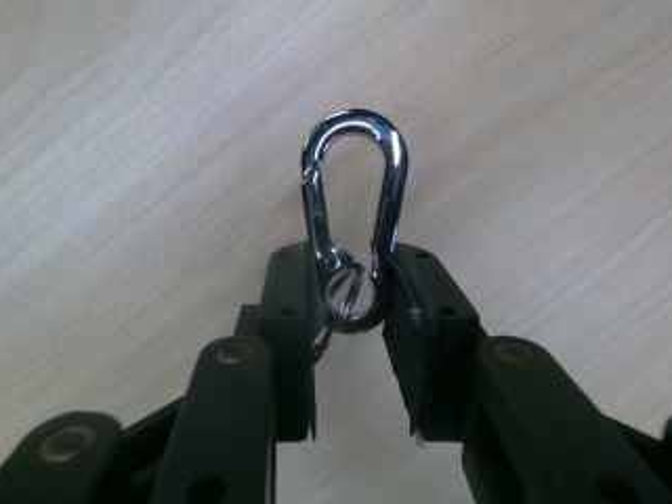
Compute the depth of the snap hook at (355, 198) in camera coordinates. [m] 0.144 metres
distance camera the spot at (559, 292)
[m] 0.163 metres
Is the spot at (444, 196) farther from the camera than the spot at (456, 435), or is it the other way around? The spot at (444, 196)
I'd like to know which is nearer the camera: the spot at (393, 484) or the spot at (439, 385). The spot at (439, 385)
